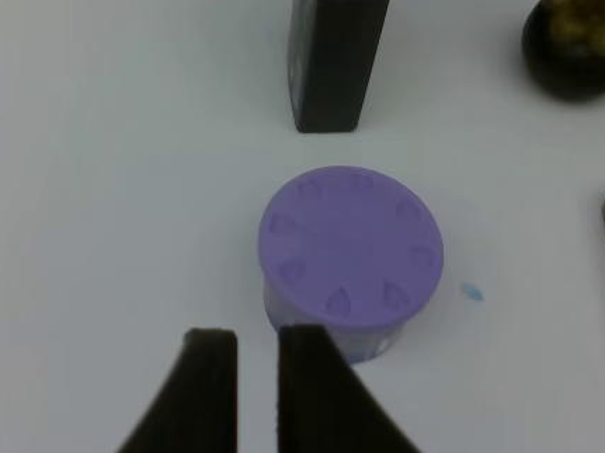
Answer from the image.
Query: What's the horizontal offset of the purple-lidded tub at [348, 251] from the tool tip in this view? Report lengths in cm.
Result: right: 4.4 cm
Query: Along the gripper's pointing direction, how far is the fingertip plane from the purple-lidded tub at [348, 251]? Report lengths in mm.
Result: 201 mm
